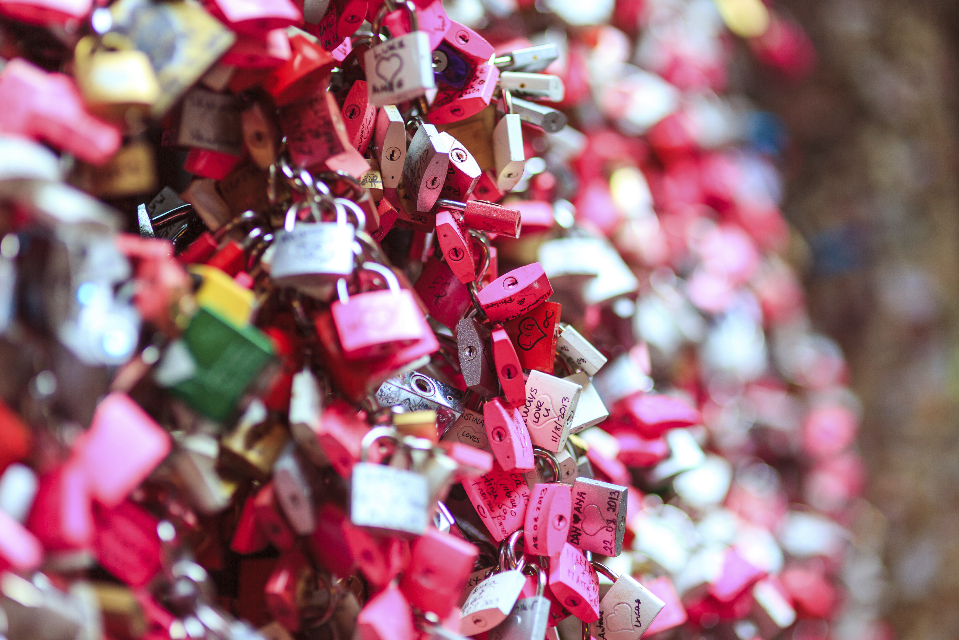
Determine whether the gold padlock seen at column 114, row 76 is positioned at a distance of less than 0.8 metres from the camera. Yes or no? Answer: Yes
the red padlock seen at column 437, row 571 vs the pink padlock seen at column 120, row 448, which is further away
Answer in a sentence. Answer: The red padlock is further.
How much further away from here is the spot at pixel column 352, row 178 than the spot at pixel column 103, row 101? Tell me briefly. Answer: Just about 0.072 metres.
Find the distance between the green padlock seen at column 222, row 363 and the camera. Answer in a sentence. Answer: The camera is 0.348 metres from the green padlock seen at column 222, row 363.
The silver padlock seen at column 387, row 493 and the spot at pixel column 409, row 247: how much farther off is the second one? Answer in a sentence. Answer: Depth difference is 0.142 metres.
